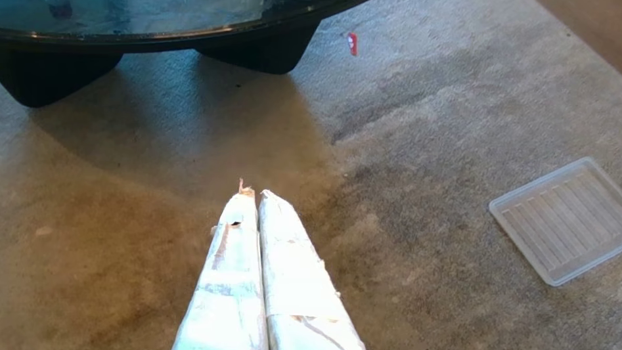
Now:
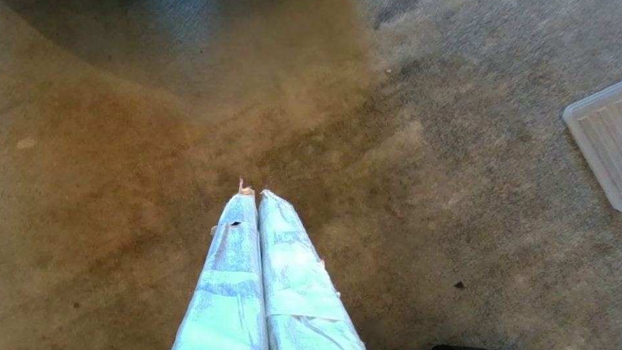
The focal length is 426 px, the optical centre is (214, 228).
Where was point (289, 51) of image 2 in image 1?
[265, 161]
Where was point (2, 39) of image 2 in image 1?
[32, 150]
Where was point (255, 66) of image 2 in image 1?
[237, 172]
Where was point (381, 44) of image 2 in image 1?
[338, 155]
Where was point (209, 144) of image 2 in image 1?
[200, 232]
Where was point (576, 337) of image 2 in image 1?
out of view
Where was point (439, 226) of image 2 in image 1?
[402, 300]
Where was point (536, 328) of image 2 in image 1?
out of view
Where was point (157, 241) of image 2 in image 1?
[154, 315]
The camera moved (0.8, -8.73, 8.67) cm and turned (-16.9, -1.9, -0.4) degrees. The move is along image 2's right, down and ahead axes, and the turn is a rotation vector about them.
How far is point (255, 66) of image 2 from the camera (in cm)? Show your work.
Same point in image 1: (237, 172)
Lens distortion: small
Corrected for the turn = (237, 172) rotated by (16.9, 1.9, 0.4) degrees = (255, 35)
Parallax in y = 35 - 66 = -31 px
Pixels from centre = 35 - 228 = -193 px
Depth = (focal length · move down - pixels from centre · move ahead) / parallax = (426 · (-8.73) - (-193) · 8.67) / (-31) = (-3718.98 - (-1673.31)) / (-31) = -2045.67 / (-31) = 66.0 cm
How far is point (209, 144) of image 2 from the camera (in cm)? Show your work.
Same point in image 1: (200, 232)
Lens distortion: small
Corrected for the turn = (200, 232) rotated by (16.9, 1.9, 0.4) degrees = (214, 103)
Parallax in y = 103 - 144 = -41 px
Pixels from centre = 103 - 228 = -125 px
Depth = (focal length · move down - pixels from centre · move ahead) / parallax = (426 · (-8.73) - (-125) · 8.67) / (-41) = (-3718.98 - (-1083.75)) / (-41) = -2635.23 / (-41) = 64.3 cm
